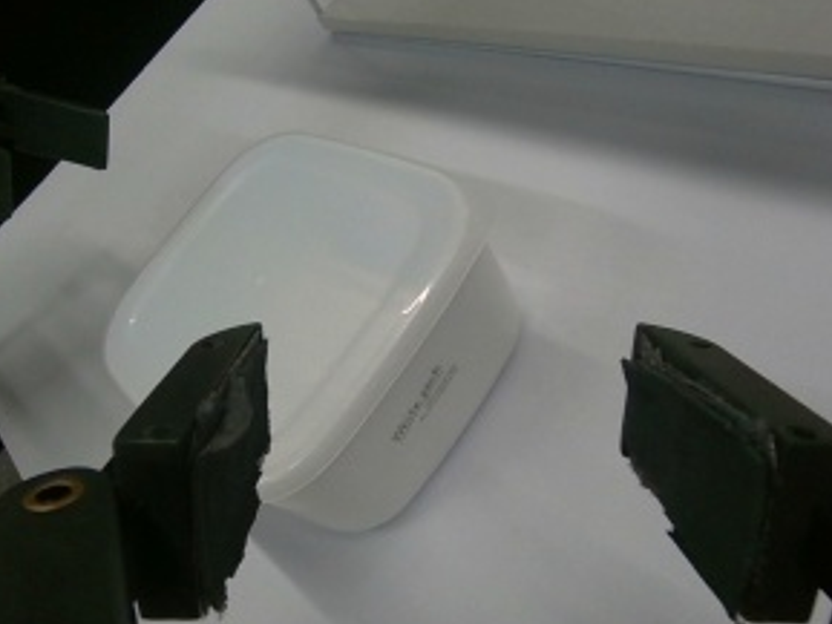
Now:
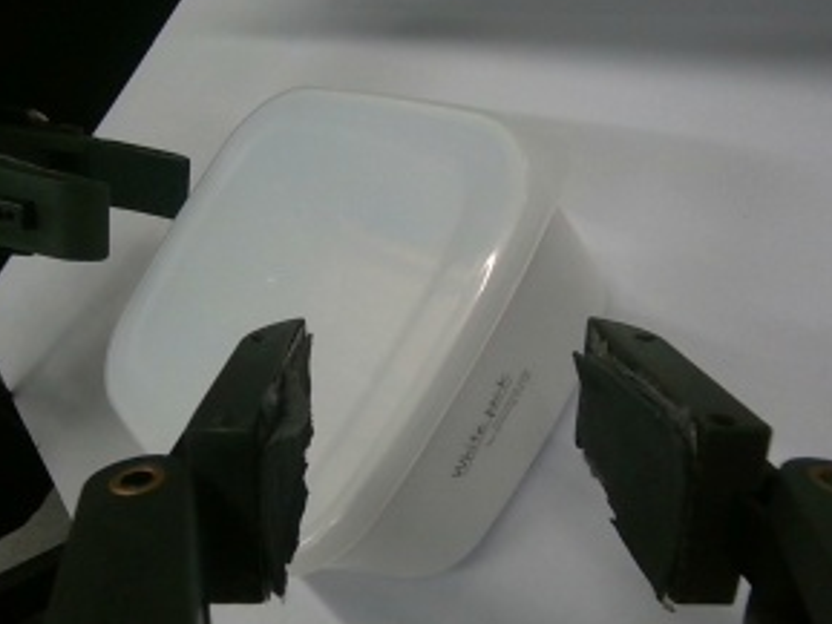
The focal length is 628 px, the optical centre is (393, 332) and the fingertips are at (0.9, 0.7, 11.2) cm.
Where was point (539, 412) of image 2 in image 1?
[465, 398]
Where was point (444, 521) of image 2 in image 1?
[380, 481]
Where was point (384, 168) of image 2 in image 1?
[356, 207]
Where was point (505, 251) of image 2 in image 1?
[441, 277]
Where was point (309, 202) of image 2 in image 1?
[293, 226]
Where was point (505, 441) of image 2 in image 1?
[436, 417]
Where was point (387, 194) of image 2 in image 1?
[356, 228]
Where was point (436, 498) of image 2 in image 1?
[377, 457]
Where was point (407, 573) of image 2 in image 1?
[344, 527]
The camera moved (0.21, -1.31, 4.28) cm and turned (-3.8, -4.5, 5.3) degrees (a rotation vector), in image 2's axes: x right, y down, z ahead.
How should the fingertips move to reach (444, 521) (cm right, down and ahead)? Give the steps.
In image 1: (380, 481)
Lens distortion: small
Corrected for the turn = (380, 481) rotated by (3.8, 4.5, -5.3) degrees = (441, 436)
Disparity in y = 436 - 521 = -85 px
Pixels from centre = 436 - 332 = 104 px
Depth = (focal length * move down - pixels from centre * move ahead) / disparity = (628 * (-1.31) - 104 * 4.28) / (-85) = (-822.68 - 445.12) / (-85) = -1267.8 / (-85) = 14.9 cm
Right of the camera = (x - centre x) * depth / focal length = (444 - 393) * 14.9 / 628 = 1.2 cm
Down from the camera = (y - centre y) * depth / focal length = (521 - 332) * 14.9 / 628 = 4.5 cm
From the fingertips = (right, down, depth) - fingertips = (1.2, 4.5, 14.9) - (0.9, 0.7, 11.2) = (0.3, 3.8, 3.7) cm
If I closed now, would that point be between the fingertips? no
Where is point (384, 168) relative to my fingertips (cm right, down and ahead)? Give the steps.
In image 1: (356, 207)
Lens distortion: small
Corrected for the turn = (356, 207) rotated by (3.8, 4.5, -5.3) degrees = (392, 165)
Disparity in x = 392 - 384 = 8 px, too small to triangulate
Estimated depth ≈ 15.1 cm
Right of the camera = (x - centre x) * depth / focal length = (384 - 393) * 15.1 / 628 = -0.2 cm
Down from the camera = (y - centre y) * depth / focal length = (168 - 332) * 15.1 / 628 = -3.9 cm
From the fingertips = (right, down, depth) - fingertips = (-0.2, -3.9, 15.1) - (0.9, 0.7, 11.2) = (-1.1, -4.6, 3.9) cm
If I closed now, would that point be between the fingertips? no
